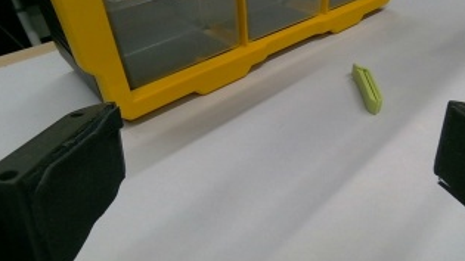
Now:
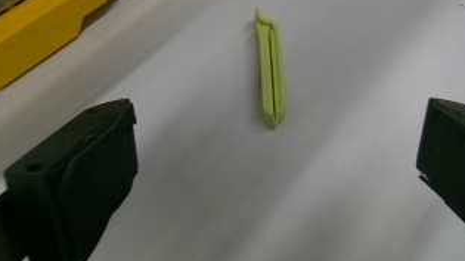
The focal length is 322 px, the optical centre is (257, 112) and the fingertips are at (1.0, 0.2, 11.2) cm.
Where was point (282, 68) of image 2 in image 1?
[376, 84]
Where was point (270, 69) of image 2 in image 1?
[369, 85]
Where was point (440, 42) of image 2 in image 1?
out of view
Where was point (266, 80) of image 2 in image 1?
[368, 88]
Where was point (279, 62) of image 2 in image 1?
[374, 82]
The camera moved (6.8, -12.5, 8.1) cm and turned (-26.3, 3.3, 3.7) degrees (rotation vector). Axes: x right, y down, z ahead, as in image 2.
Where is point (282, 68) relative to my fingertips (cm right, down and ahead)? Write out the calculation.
Same point in image 1: (376, 84)
Lens distortion: small
Without the rotation = (376, 84) rotated by (26.3, -3.3, -3.7) degrees = (366, -90)
Disparity in y = -90 - 68 = -158 px
Pixels from centre = -90 - 112 = -202 px
Depth = (focal length * move down - pixels from centre * move ahead) / disparity = (322 * (-12.5) - (-202) * 8.1) / (-158) = (-4025 - (-1636.2)) / (-158) = -2388.8 / (-158) = 15.1 cm
Right of the camera = (x - centre x) * depth / focal length = (282 - 257) * 15.1 / 322 = 1.2 cm
Down from the camera = (y - centre y) * depth / focal length = (68 - 112) * 15.1 / 322 = -2.1 cm
Offset = (right, down, depth) - fingertips = (1.2, -2.1, 15.1) - (1.0, 0.2, 11.2) = (0.2, -2.3, 3.9) cm
Between the fingers? no
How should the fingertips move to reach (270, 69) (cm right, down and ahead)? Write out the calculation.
Same point in image 1: (369, 85)
Lens distortion: small
Without the rotation = (369, 85) rotated by (26.3, -3.3, -3.7) degrees = (358, -88)
Disparity in y = -88 - 69 = -157 px
Pixels from centre = -88 - 112 = -200 px
Depth = (focal length * move down - pixels from centre * move ahead) / disparity = (322 * (-12.5) - (-200) * 8.1) / (-157) = (-4025 - (-1620)) / (-157) = -2405 / (-157) = 15.3 cm
Right of the camera = (x - centre x) * depth / focal length = (270 - 257) * 15.3 / 322 = 0.6 cm
Down from the camera = (y - centre y) * depth / focal length = (69 - 112) * 15.3 / 322 = -2.0 cm
Offset = (right, down, depth) - fingertips = (0.6, -2.0, 15.3) - (1.0, 0.2, 11.2) = (-0.4, -2.2, 4.1) cm
Between the fingers? no
